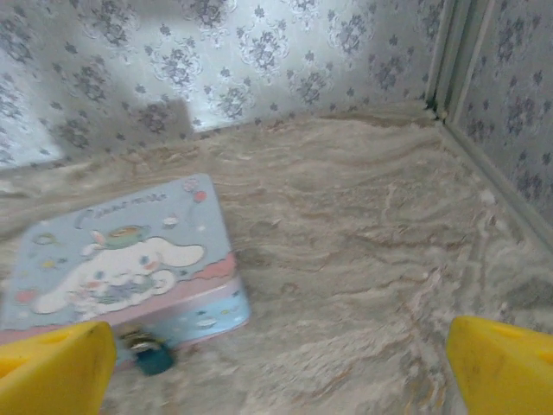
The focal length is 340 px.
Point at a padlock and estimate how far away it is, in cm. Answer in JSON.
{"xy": [154, 354], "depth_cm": 25.9}
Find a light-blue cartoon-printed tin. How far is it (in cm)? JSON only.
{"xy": [122, 254], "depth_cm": 26.7}
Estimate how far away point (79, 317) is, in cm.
23.4
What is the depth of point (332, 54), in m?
0.46
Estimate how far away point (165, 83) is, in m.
0.45
